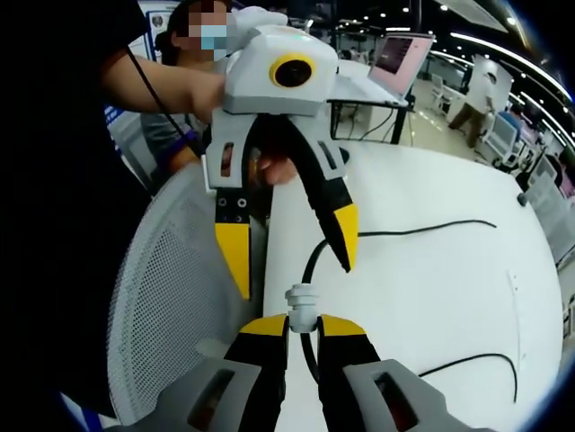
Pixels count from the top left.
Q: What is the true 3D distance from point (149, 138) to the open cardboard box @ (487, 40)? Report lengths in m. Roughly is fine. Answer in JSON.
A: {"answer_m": null}
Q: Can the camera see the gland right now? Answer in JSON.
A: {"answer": true}
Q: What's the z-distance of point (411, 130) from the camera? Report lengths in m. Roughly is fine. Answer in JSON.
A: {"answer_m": 2.15}
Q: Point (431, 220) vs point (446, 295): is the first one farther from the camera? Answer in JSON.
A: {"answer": true}
